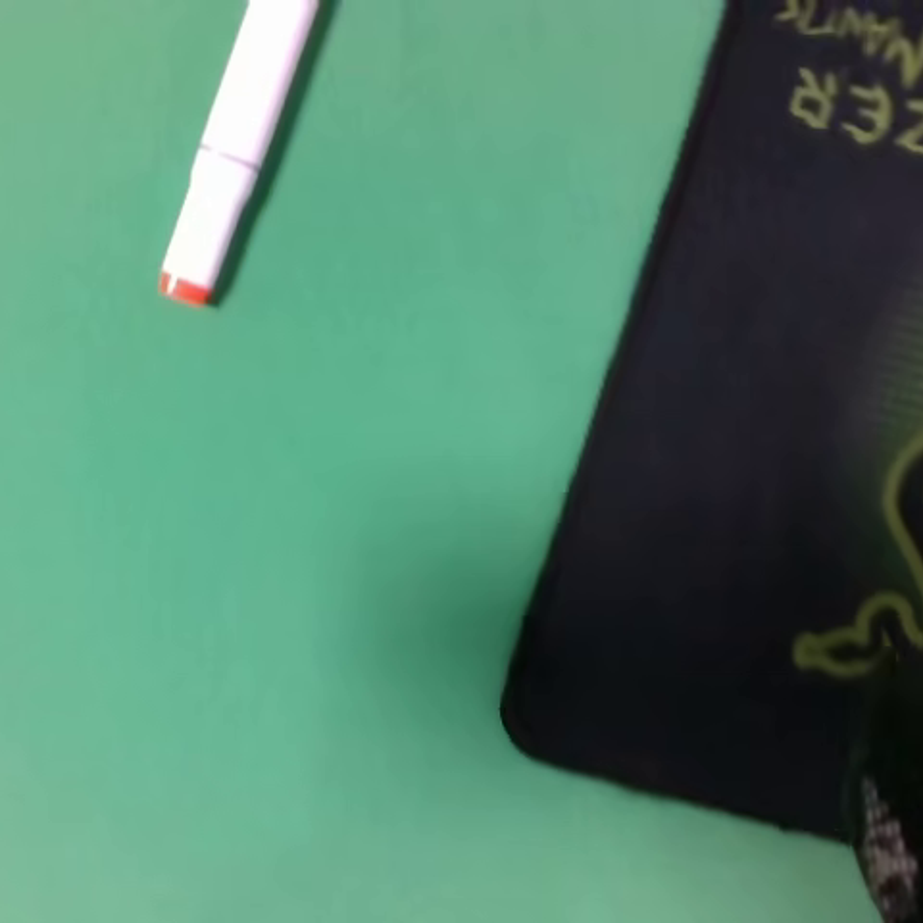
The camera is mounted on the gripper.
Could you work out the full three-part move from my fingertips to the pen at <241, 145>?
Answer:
0.9 in left, 1.5 in up and 7.4 in forward from the fingertips.
